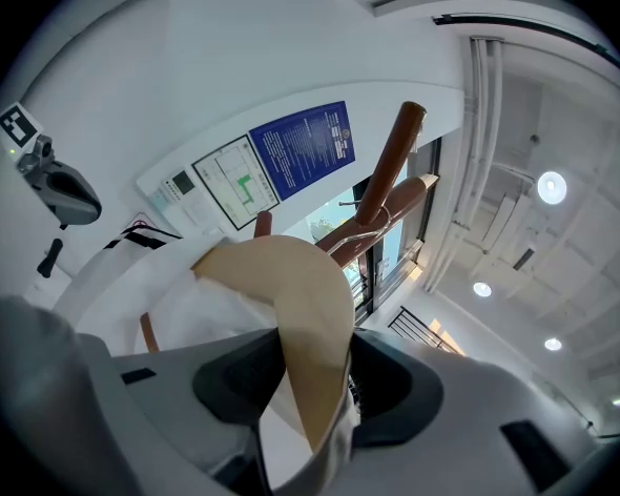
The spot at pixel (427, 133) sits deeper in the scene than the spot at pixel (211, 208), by 0.43 meters.
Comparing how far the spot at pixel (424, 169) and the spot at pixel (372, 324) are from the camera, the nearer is the spot at pixel (424, 169).
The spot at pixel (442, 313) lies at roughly 3.92 meters from the camera.
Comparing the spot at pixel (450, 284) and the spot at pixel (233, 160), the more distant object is the spot at pixel (450, 284).
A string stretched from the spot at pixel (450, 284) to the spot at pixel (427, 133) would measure 5.03 meters.
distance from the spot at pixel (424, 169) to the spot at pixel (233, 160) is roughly 2.85 meters
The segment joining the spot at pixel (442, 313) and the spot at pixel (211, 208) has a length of 6.15 meters.
